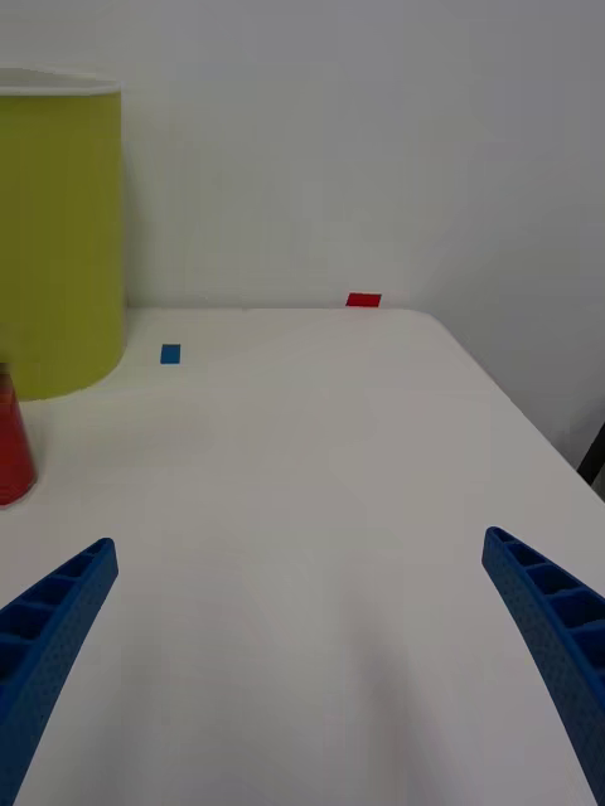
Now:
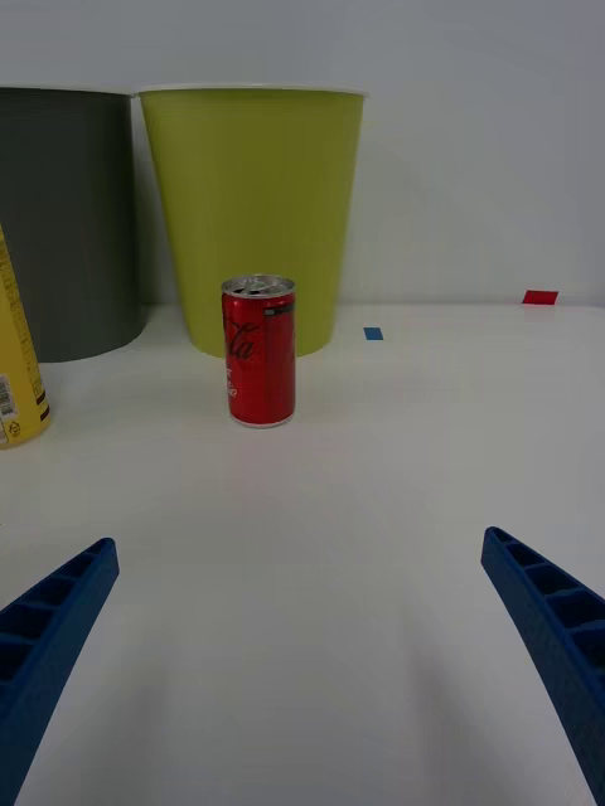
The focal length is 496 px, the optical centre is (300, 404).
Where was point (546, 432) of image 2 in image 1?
[317, 493]
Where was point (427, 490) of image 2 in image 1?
[162, 592]
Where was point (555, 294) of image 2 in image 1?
[378, 296]
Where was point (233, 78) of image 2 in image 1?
out of view
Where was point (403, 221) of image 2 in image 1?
[212, 218]
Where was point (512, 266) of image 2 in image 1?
[334, 268]
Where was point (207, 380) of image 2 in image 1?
out of view
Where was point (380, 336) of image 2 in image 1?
[177, 358]
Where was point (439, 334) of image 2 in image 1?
[245, 352]
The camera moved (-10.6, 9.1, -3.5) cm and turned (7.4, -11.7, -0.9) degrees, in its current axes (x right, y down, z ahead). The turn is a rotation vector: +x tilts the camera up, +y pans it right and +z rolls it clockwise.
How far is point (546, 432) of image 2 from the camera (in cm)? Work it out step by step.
Same point in image 1: (317, 493)
Lens distortion: small
Corrected for the turn = (317, 493) rotated by (-7.4, 11.7, 0.9) degrees = (421, 566)
Shift in y = 566 − 432 = 134 px
Pixels from centre = 566 − 404 = 162 px
Depth = (focal length × move down − pixels from centre × move ahead) / shift = (496 × 9.1 − 162 × (-3.5)) / 134 = (4513.6 − (-567)) / 134 = 5080.6 / 134 = 37.9 cm
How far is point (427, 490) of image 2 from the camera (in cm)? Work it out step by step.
Same point in image 1: (162, 592)
Lens distortion: small
Corrected for the turn = (162, 592) rotated by (-7.4, 11.7, 0.9) degrees = (258, 660)
Shift in y = 660 − 490 = 170 px
Pixels from centre = 660 − 404 = 256 px
Depth = (focal length × move down − pixels from centre × move ahead) / shift = (496 × 9.1 − 256 × (-3.5)) / 170 = (4513.6 − (-896)) / 170 = 5409.6 / 170 = 31.8 cm
